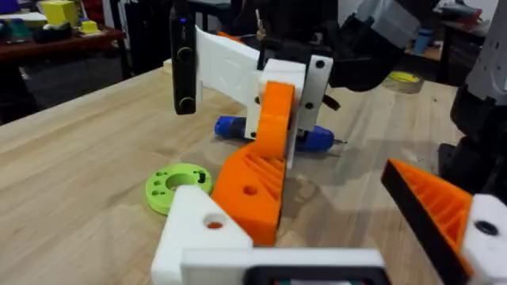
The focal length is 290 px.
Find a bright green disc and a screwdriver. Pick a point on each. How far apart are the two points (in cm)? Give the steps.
Bright green disc: at (175, 175), depth ≈ 40.0 cm
Screwdriver: at (315, 141), depth ≈ 47.5 cm
Offset across the image ≈ 21.7 cm
Depth offset = 47.5 - 40.0 = 7.5 cm
Total distance = √(offset across the image² + depth offset²) = √(21.7² + 7.5²) = 23.0 cm
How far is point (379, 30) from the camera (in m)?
0.30
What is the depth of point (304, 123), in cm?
26.9
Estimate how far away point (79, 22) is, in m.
1.44
